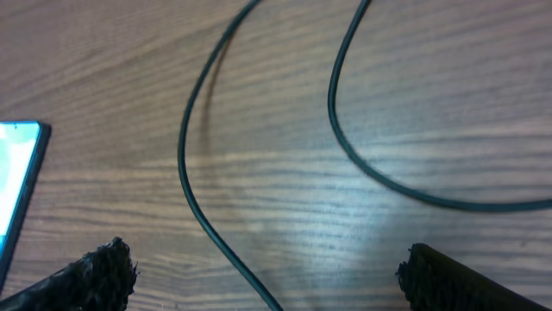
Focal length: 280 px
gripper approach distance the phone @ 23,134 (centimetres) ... 16.8
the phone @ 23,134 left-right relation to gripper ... left
